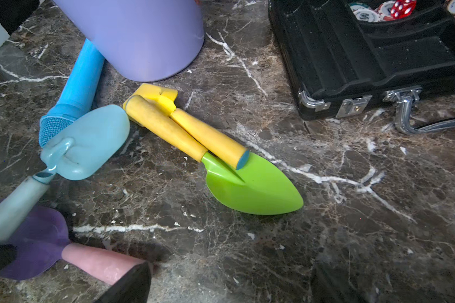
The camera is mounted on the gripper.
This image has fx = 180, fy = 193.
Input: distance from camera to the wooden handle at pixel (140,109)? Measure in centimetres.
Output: About 21.8 centimetres
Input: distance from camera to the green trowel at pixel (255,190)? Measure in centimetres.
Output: About 19.3 centimetres
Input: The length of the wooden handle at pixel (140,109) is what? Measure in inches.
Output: About 4.6 inches
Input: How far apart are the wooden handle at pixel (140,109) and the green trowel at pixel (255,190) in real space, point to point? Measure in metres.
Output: About 0.160 metres
